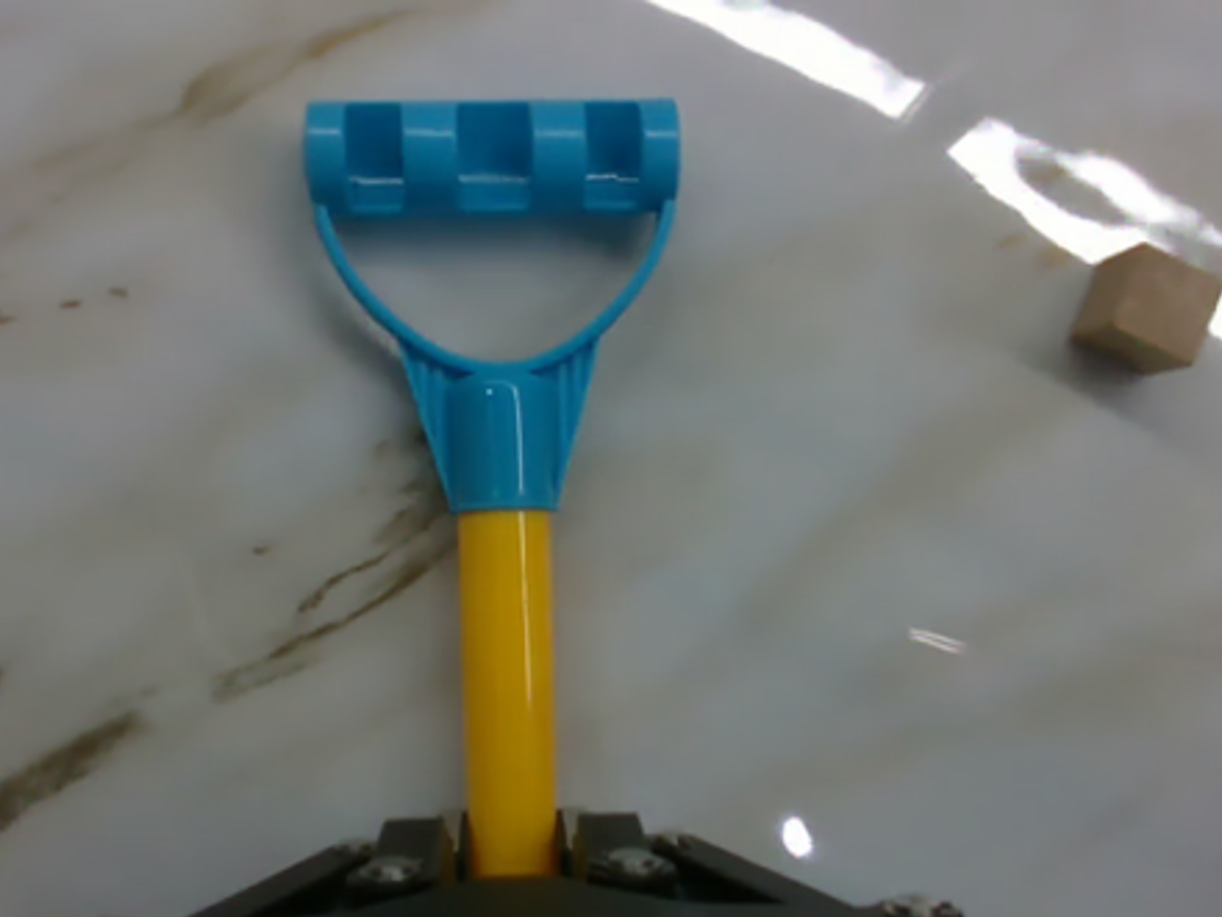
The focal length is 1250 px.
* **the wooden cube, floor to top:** 1.8 centimetres.
